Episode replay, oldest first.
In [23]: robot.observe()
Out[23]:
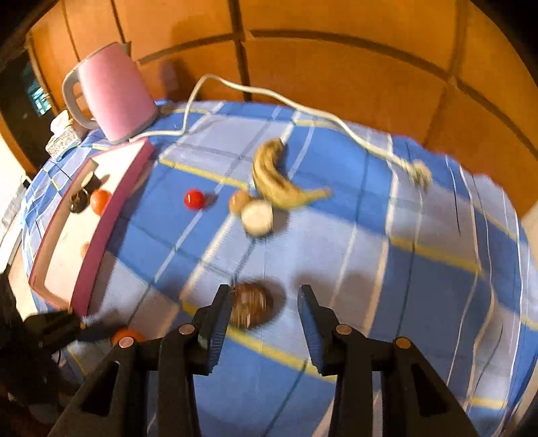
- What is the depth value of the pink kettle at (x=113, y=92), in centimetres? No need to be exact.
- 26 cm
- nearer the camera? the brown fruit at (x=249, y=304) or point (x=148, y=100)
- the brown fruit at (x=249, y=304)
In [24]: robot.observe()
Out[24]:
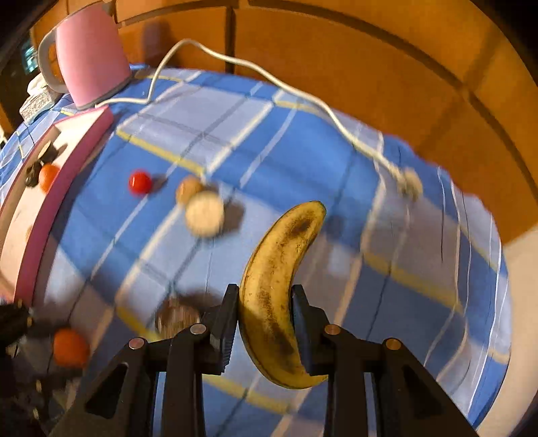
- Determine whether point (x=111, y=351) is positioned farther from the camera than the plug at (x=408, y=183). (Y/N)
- N
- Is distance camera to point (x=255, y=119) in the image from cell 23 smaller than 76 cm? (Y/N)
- Y
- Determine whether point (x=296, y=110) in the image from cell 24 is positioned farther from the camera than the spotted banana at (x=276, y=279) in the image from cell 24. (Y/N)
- Y
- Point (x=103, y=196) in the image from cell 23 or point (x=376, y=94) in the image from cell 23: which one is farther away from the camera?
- point (x=376, y=94) in the image from cell 23
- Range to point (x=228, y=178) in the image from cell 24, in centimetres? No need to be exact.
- 20 cm
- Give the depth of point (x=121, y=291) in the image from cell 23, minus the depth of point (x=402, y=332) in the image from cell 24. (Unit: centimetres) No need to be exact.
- 3 cm
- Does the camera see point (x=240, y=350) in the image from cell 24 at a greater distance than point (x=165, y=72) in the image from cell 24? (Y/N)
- N
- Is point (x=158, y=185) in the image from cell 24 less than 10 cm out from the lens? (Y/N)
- N
